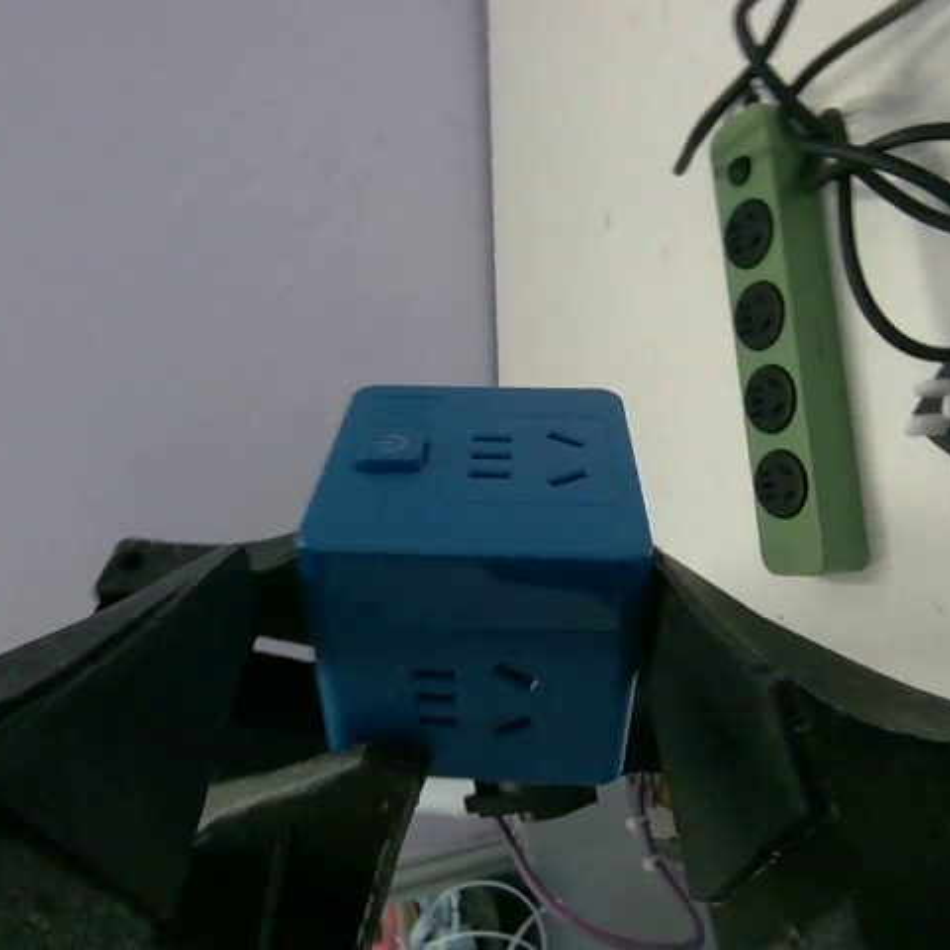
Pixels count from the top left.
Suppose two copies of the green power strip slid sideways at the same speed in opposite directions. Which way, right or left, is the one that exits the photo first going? right
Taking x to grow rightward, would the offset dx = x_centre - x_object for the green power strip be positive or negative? negative
